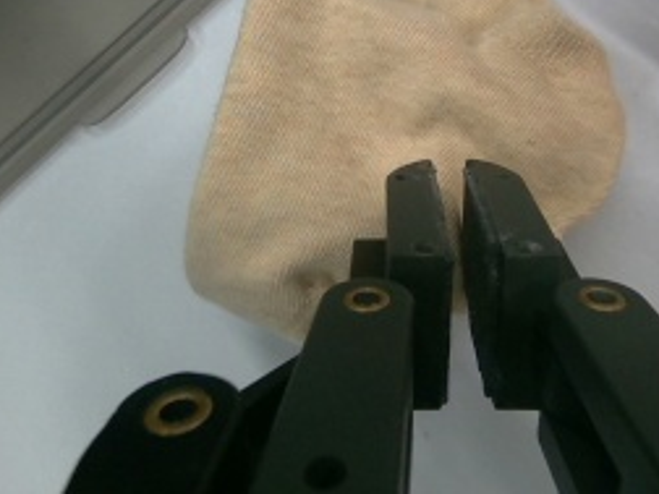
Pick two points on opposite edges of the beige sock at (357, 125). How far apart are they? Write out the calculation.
Real size ≈ 9.4 cm
Endpoints: (195, 190), (586, 34)
Size in pixels = √((586 - 195)² + (190 - 34)²) = 421 px
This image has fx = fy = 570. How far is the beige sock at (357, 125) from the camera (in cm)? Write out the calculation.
Depth = focal length × real size / size in pixels = 570 × 9.4 / 421 = 12.7 cm
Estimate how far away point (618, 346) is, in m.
0.062
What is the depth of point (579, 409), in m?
0.066
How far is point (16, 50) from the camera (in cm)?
18.9
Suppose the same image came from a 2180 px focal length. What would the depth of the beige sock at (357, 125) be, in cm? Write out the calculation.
Depth = focal length × real size / size in pixels = 2180 × 9.4 / 421 = 48.7 cm
